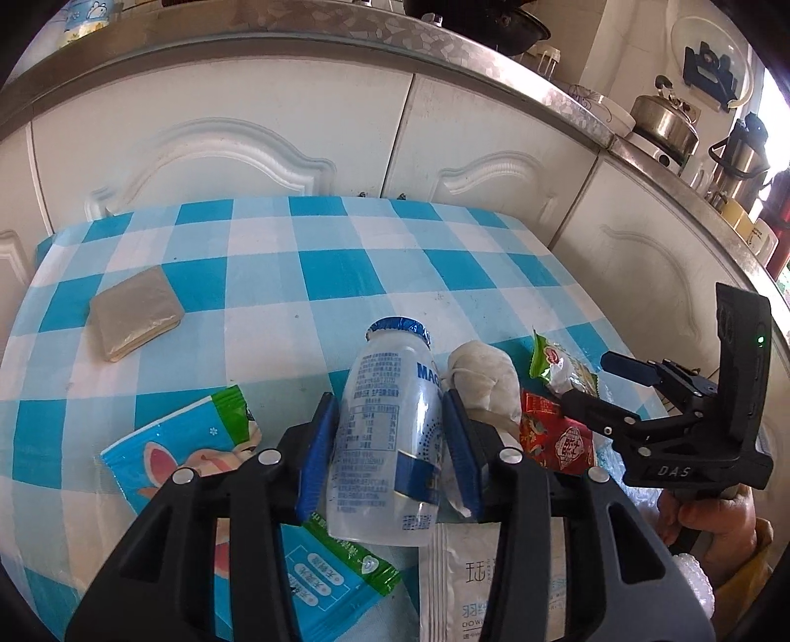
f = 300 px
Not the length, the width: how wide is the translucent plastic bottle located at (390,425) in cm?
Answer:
~3.4 cm
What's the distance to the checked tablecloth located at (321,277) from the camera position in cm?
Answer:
~21.4 cm
